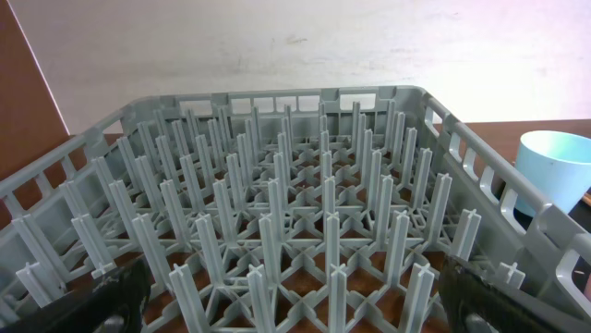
Gripper needs to go left or right to reach the blue cup @ <559, 166>? right
What is the remaining forward travel for the fingers to reach the blue cup @ <559, 166>? 0.202 m
